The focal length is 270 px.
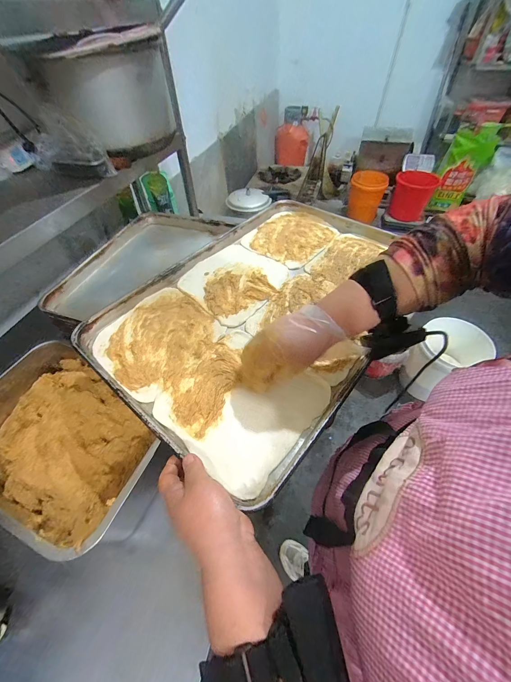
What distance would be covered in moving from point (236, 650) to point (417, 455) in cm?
20.4

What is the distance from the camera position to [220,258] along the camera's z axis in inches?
23.14

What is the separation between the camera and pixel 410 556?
193 mm

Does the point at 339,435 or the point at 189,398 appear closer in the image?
the point at 189,398

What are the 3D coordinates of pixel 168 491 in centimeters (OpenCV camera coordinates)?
(-9.2, 15.9, 28.7)

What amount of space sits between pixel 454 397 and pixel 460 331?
1.363m

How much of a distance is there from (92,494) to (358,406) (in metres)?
1.283

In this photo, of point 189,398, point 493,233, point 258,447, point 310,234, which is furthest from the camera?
point 310,234

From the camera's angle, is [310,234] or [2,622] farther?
[310,234]

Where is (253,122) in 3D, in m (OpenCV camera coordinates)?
(-0.021, -1.854, 2.301)

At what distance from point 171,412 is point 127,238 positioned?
526 mm

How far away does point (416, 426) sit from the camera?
267mm

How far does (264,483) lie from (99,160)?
790 mm

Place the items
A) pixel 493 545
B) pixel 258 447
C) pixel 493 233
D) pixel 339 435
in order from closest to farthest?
pixel 493 545 < pixel 493 233 < pixel 258 447 < pixel 339 435

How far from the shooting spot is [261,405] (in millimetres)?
379

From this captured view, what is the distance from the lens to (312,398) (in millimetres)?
380

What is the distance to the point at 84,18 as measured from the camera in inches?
22.73

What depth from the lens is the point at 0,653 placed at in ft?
1.310

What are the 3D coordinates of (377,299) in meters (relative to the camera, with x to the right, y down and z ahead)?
(0.139, -0.047, 0.309)

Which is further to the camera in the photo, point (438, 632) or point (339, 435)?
point (339, 435)

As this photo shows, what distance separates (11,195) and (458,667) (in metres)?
1.078

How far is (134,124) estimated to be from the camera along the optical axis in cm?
68.7

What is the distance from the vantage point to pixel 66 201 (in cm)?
61.5
